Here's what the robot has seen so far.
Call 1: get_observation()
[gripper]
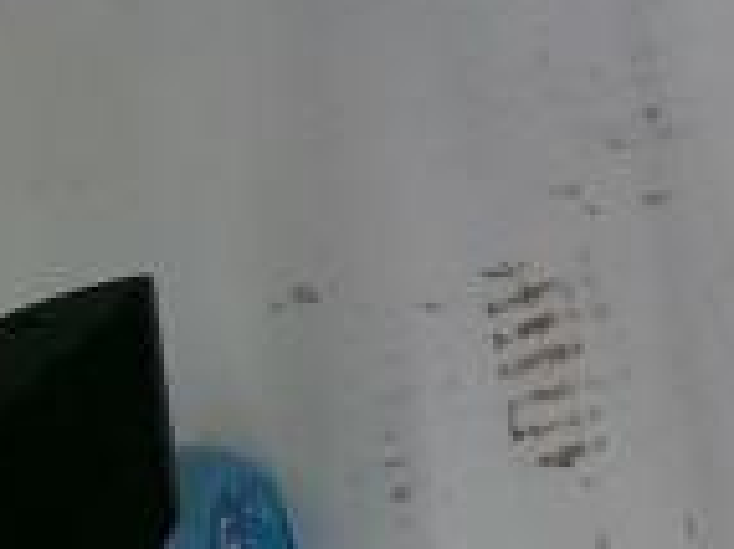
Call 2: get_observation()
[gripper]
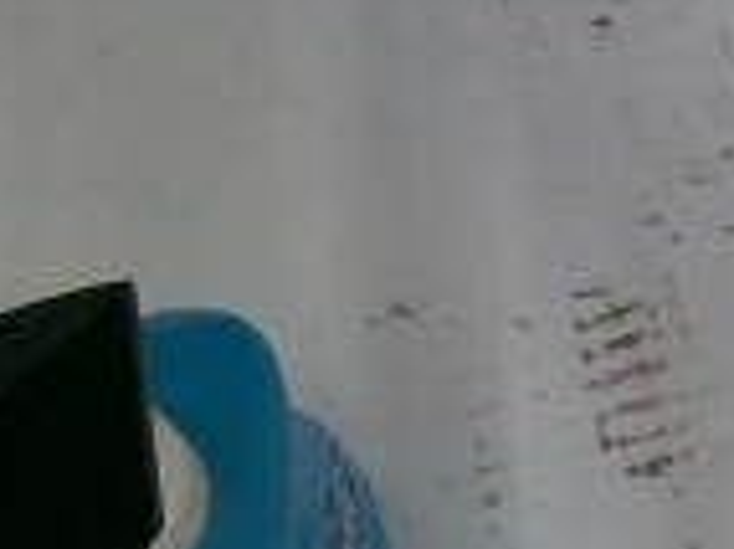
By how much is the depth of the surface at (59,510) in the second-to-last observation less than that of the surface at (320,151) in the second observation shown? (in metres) 0.351 metres
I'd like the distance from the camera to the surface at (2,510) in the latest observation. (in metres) about 0.077 metres
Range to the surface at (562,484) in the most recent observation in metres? about 0.370 metres
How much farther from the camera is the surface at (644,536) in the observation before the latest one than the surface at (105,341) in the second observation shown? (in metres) 0.269 metres
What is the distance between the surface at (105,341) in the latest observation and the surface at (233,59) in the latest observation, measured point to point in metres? about 0.378 metres
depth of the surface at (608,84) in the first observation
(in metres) about 0.393 metres
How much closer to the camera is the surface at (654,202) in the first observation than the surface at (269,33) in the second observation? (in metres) 0.076 metres
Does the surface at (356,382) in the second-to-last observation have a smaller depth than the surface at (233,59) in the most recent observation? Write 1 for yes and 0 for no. 1
